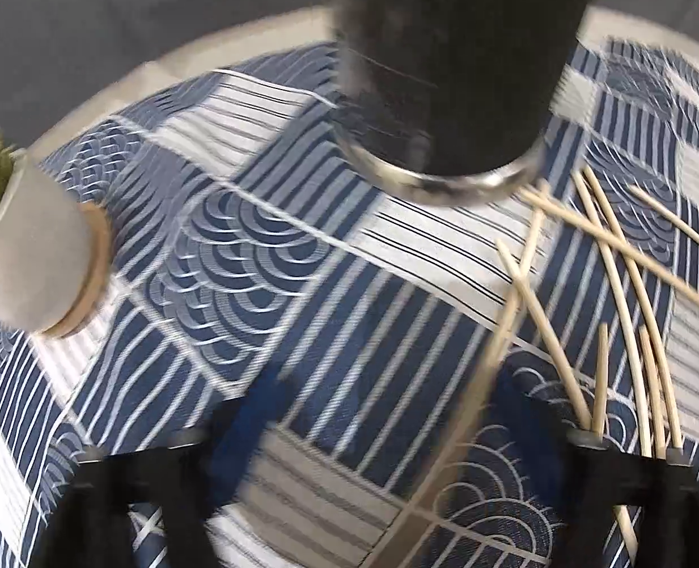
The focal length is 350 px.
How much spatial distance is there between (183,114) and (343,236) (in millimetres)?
148

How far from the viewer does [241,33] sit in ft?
0.801

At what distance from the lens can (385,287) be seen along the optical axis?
13.7cm

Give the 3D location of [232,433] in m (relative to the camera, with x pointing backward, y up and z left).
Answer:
(-0.086, -0.041, 0.033)

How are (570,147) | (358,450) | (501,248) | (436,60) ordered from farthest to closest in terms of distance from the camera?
(570,147) → (501,248) → (358,450) → (436,60)

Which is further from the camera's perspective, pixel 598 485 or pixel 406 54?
pixel 406 54

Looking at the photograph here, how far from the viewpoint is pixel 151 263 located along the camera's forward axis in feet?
0.495

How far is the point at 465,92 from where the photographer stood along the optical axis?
0.101m

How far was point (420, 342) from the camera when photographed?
0.127m

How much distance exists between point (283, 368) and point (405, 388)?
0.149 ft

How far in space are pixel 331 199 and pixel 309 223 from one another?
0.015 m

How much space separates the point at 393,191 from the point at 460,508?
0.441 ft

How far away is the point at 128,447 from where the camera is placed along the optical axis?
0.118 meters

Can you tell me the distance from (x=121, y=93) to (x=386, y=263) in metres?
0.321

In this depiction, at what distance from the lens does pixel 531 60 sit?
87 mm

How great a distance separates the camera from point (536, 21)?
7.2 cm

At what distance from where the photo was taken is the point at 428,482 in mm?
106

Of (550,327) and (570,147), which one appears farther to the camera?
(570,147)

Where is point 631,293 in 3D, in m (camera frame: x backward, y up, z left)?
(-0.124, -0.005, -0.131)

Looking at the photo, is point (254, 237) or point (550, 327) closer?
point (550, 327)

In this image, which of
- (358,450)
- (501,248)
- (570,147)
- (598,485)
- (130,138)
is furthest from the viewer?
(130,138)

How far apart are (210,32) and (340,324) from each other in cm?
28.6

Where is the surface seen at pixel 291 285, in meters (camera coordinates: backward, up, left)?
(-0.140, -0.001, 0.023)
